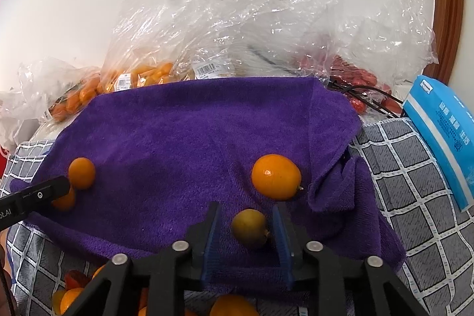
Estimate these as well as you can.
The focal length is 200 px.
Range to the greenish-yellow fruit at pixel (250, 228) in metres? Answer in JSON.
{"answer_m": 0.118}

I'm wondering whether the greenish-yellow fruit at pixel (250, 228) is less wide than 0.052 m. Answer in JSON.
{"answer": true}

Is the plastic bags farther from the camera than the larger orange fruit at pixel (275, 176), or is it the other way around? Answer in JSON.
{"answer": "plastic bags"}

